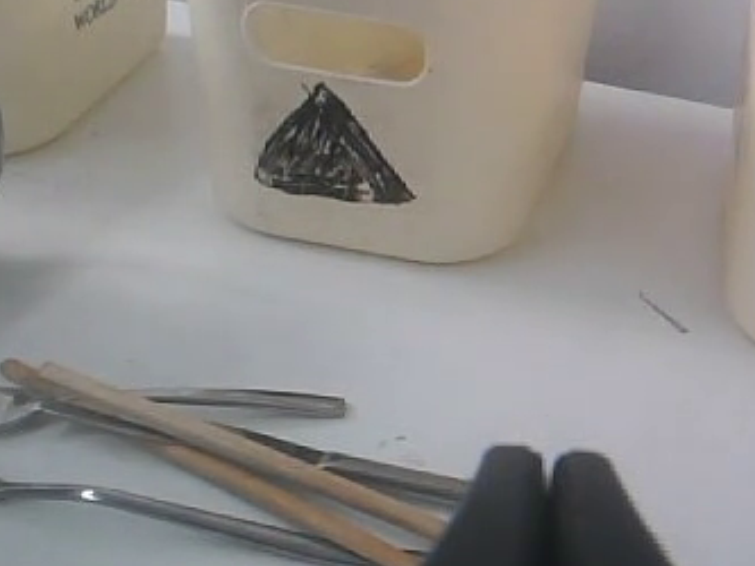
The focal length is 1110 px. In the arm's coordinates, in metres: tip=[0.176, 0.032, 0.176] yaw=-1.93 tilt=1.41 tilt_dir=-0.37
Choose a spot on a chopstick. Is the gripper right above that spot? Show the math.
Chopstick: pixel (53, 379)
Spot straight below the gripper: below the picture
Gap right in the picture ≈ -0.169 m
Gap up in the picture ≈ 0.245 m
Picture right, in the arm's axes = (cos(yaw), sin(yaw)) = (cos(-1.93), sin(-1.93)) = (-0.352, -0.936)
Picture up, in the arm's axes = (-sin(yaw), cos(yaw)) = (0.936, -0.352)
Move = gap right * picture right + gap up * picture up = -0.169 * (-0.352, -0.936) + 0.245 * (0.936, -0.352) = (0.289, 0.072) m
New position = tip + move = (0.176, 0.032) + (0.289, 0.072) = (0.465, 0.104) m
Length of the move = sqrt(0.289^2 + 0.072^2) = 0.298 m
Lined up (within 0.02 m)? 0.298 >= 0.02, so no
